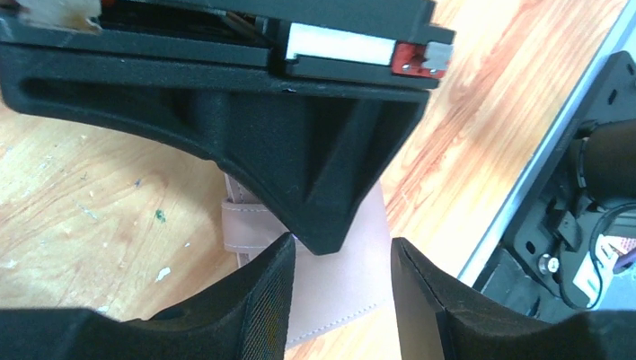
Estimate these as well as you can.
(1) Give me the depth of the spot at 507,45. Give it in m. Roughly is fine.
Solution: ~0.26 metres
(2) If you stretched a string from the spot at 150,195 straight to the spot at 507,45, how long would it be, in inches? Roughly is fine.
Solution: ~9 inches
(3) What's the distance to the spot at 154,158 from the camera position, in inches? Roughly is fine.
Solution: ~7 inches
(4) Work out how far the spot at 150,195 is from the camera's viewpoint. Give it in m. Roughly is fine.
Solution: ~0.17 metres
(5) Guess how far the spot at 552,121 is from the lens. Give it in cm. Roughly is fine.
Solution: ~27 centimetres
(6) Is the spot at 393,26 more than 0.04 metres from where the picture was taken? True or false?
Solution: true
